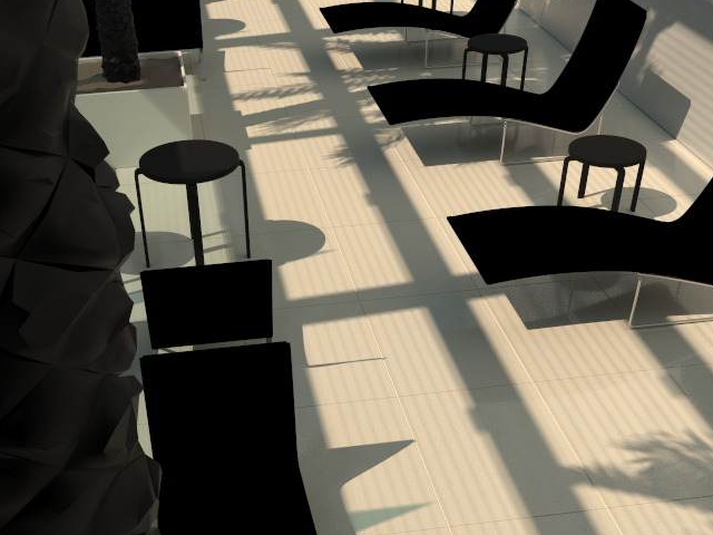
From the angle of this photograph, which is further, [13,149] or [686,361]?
[686,361]

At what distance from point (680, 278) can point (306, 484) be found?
2788mm

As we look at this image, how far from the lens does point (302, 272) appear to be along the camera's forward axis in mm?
7040

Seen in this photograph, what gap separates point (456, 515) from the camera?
4802mm

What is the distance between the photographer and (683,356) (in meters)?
6.12

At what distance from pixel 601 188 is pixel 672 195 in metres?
0.54

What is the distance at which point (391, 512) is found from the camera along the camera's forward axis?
15.8ft

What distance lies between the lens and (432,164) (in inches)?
344

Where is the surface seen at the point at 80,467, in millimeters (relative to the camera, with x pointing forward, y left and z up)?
(566, 166, -118)

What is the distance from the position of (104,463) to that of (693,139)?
8949mm

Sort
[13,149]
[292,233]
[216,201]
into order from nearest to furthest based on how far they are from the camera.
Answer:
[13,149], [292,233], [216,201]

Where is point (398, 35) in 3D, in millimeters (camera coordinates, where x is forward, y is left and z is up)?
(12025, -456, 2603)

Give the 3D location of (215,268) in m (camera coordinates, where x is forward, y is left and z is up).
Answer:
(5.28, 0.76, 0.00)

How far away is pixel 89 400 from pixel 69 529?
84 millimetres

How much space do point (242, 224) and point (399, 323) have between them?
187 cm

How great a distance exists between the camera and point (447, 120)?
9.62 metres

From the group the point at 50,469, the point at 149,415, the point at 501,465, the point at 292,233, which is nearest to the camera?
the point at 50,469

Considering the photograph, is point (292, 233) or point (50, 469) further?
point (292, 233)

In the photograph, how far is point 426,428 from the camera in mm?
5440

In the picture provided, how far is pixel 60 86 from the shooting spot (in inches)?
19.5

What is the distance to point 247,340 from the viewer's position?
6242 millimetres

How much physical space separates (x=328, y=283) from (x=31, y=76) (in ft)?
21.1

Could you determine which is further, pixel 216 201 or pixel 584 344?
pixel 216 201
